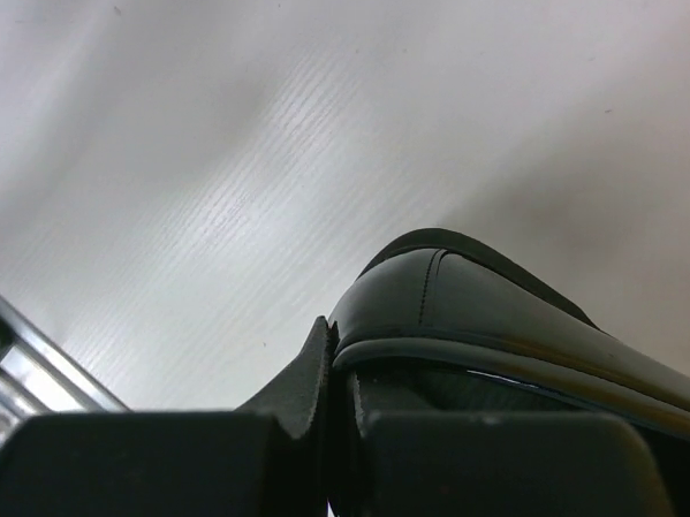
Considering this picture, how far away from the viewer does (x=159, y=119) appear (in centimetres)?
26.9

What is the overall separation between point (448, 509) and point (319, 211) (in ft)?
0.809

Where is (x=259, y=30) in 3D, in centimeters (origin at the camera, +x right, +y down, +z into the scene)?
(-4.8, -12.8, 25.3)

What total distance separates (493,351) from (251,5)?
23.5 cm

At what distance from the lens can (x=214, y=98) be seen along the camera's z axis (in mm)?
263

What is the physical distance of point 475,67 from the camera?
24.6cm

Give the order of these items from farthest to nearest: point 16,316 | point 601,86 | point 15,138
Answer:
point 16,316
point 15,138
point 601,86

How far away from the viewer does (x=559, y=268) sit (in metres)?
0.264

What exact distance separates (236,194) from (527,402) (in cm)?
21.8

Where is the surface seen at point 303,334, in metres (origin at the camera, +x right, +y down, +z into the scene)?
(-0.027, 0.049, 0.288)

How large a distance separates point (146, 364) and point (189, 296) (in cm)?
6.0

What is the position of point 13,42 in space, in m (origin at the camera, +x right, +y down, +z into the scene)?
(-0.198, -0.129, 0.268)

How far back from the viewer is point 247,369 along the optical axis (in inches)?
11.73

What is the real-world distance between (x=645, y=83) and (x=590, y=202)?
0.220 feet

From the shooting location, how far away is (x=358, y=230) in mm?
271

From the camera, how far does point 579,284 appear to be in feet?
0.870

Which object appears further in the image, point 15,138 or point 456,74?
point 15,138

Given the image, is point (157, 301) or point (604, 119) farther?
point (157, 301)

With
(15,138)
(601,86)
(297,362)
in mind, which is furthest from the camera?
(15,138)

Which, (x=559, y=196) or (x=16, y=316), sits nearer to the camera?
(x=559, y=196)

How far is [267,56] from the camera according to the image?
0.839ft

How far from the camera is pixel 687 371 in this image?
0.884 ft

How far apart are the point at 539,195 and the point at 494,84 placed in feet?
0.219
